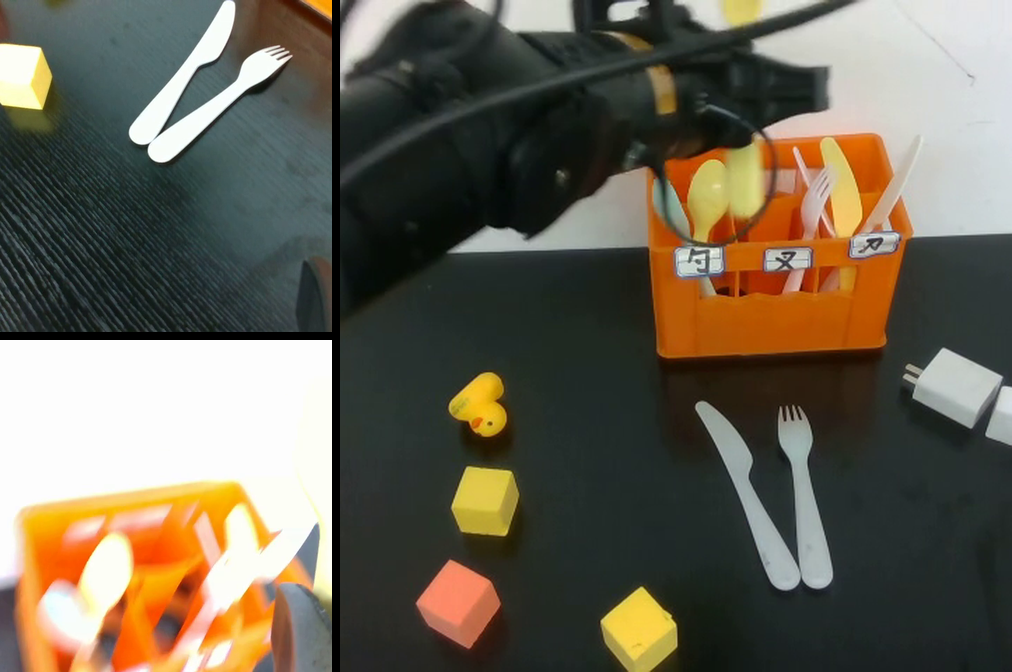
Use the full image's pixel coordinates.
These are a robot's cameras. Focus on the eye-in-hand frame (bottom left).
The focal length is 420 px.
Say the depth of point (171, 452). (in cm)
About 45.5 centimetres.

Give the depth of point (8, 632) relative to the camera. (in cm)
I'd say 41.0 centimetres.

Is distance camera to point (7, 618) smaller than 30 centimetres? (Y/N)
N

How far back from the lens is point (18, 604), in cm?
It's 43.3 centimetres away.

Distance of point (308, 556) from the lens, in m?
Its depth is about 0.587 metres.

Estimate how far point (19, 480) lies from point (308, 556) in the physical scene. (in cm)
Close to 39.8 centimetres.

